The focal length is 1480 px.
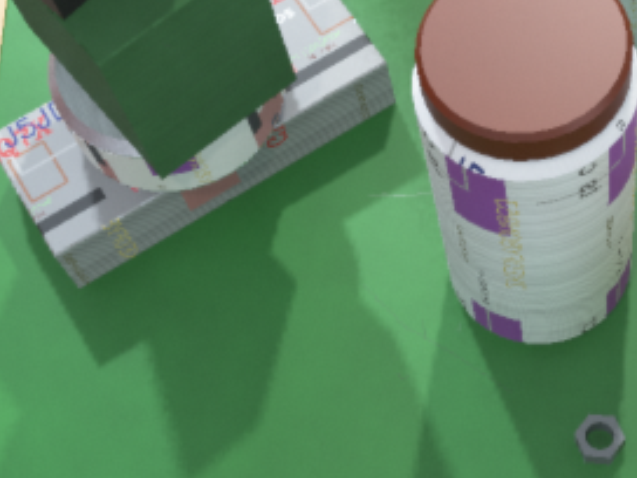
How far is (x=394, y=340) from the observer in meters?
0.569

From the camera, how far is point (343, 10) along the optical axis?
23.72 inches

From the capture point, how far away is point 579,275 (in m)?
0.504

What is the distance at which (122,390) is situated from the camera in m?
0.579

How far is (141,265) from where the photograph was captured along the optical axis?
602 mm

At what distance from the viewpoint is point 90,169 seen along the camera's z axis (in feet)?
1.932

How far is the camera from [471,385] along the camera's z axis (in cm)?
55.5

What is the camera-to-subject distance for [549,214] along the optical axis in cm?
45.9
